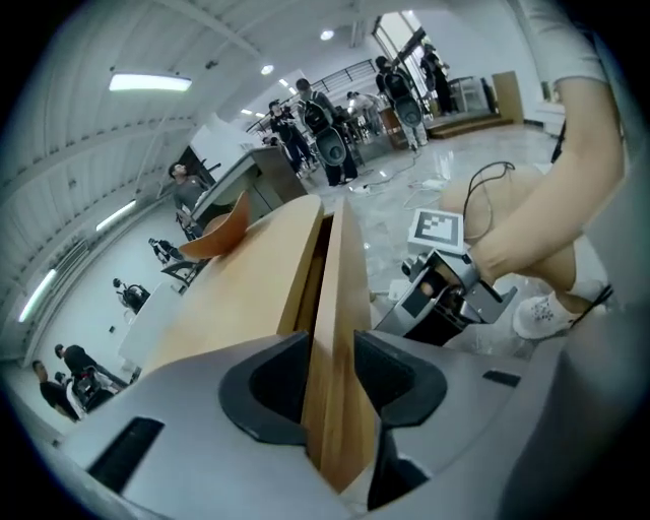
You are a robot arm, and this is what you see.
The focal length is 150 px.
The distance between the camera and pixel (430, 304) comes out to 5.3 inches.
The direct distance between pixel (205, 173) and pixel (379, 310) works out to 49.5 inches.
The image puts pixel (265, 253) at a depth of 8.4 inches.
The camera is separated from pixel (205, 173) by 29.9 inches.
